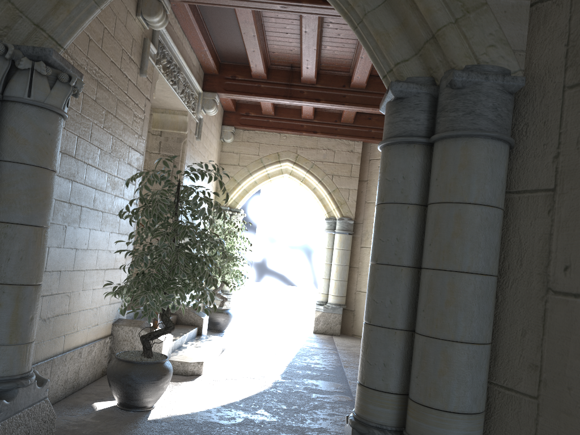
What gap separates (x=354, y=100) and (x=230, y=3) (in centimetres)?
247

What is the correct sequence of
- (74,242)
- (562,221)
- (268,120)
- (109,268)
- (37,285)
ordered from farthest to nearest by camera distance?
1. (268,120)
2. (109,268)
3. (74,242)
4. (37,285)
5. (562,221)

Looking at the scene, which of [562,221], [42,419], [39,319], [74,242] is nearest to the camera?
[562,221]

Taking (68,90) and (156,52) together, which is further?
(156,52)

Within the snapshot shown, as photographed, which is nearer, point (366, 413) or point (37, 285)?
point (366, 413)

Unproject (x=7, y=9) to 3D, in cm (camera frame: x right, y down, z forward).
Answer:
(-106, -86, 187)

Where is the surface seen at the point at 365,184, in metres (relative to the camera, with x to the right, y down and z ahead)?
(1.16, -0.86, 7.72)

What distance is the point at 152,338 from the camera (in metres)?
3.20

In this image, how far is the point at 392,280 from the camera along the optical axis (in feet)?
6.08

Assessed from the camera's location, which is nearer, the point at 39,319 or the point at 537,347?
the point at 537,347

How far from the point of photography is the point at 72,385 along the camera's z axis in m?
3.30

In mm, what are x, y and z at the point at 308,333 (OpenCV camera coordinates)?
(271, 1362, 7391)

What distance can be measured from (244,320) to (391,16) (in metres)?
6.62

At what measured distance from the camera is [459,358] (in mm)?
1662

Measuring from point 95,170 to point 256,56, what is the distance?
2.68 metres

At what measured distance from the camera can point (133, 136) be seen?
3.96 metres

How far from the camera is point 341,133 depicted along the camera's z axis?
7.46 meters

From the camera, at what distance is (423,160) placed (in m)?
1.86

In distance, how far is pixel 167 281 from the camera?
122 inches

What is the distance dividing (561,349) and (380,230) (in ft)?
2.36

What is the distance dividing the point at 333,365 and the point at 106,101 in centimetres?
335

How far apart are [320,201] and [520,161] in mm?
5949

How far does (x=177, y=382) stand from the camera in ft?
12.7
